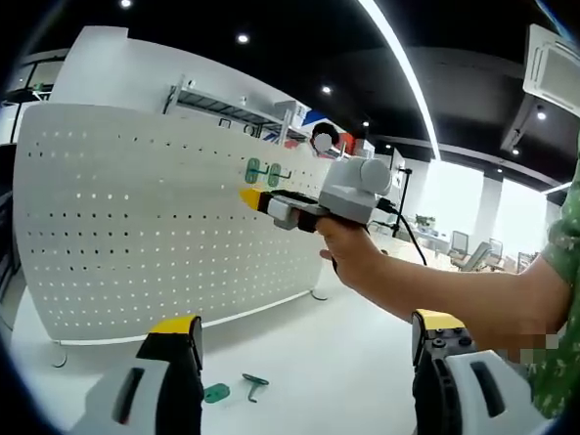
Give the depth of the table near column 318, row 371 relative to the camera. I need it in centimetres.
29.5cm
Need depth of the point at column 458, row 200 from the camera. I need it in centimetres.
402.2cm
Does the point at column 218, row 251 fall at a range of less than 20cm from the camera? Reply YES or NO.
NO
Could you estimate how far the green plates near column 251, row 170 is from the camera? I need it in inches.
13.8in
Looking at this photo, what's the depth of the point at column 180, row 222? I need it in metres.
0.283m
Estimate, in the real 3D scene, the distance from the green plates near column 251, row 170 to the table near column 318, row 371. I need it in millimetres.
382mm
